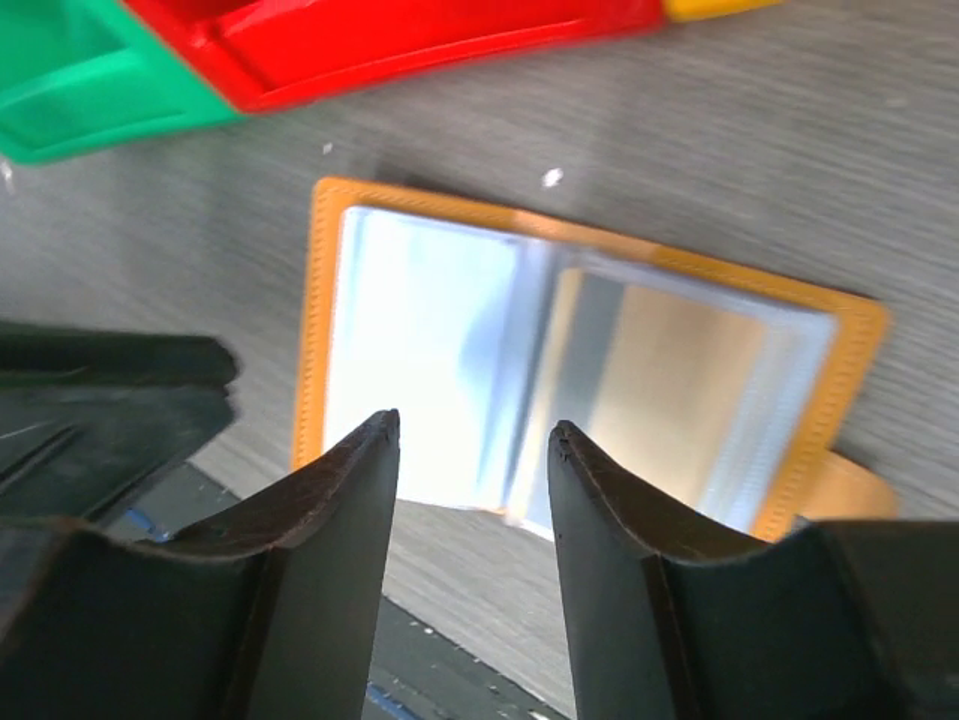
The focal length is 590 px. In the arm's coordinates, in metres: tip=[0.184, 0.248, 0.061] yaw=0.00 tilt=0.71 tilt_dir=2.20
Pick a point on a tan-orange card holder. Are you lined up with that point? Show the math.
Tan-orange card holder: pixel (814, 479)
Spot straight below the gripper: (524, 387)
Error right in the image ≈ 0.081 m
Error up in the image ≈ -0.014 m
Image right, in the arm's axes = (cos(yaw), sin(yaw)) = (cos(0.00), sin(0.00)) = (1.000, 0.000)
Image up, in the arm's axes = (-sin(yaw), cos(yaw)) = (0.000, 1.000)
Move = error right × image right + error up × image up = 0.081 × (1.000, 0.000) + (-0.014) × (0.000, 1.000) = (0.081, -0.014) m
Target = tip + move = (0.184, 0.248) + (0.081, -0.014) = (0.265, 0.234) m
Length of the move = √(0.081² + (-0.014)²) = 0.082 m
Lined up (within 0.02 m)? 0.082 ≥ 0.02, so no
